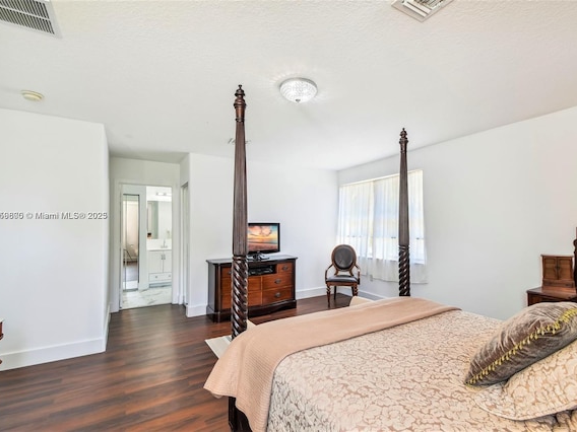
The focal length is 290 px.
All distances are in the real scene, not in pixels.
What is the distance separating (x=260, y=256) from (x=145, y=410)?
283 centimetres

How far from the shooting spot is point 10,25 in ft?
5.50

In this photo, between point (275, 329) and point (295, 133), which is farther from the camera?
point (295, 133)

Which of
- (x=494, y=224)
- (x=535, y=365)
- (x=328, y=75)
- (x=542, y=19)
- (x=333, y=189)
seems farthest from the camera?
(x=333, y=189)

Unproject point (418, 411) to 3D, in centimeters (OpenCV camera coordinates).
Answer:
(46, 69, 98)

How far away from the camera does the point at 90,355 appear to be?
3112mm

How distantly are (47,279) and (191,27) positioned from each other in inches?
114

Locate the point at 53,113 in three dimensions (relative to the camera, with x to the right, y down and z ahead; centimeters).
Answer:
(-232, -102, 294)

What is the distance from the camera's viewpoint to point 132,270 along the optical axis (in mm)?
7061

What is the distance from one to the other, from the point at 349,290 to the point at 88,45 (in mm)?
5130

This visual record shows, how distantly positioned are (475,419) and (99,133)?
12.7ft

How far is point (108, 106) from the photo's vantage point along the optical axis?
2765 mm

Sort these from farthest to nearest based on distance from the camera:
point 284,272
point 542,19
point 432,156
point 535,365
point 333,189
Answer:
point 333,189
point 284,272
point 432,156
point 542,19
point 535,365

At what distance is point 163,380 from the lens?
2576 millimetres

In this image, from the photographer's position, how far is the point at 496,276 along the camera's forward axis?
10.6 ft

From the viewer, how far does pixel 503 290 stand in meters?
3.16

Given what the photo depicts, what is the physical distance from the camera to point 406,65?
198 cm

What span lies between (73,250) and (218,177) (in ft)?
7.08

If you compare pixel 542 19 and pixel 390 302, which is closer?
pixel 542 19

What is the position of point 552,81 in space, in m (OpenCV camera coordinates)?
(2.10, -1.07, 2.16)

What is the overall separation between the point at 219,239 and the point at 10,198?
245 cm

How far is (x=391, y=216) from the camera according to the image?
4614 mm

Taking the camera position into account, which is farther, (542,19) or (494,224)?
(494,224)
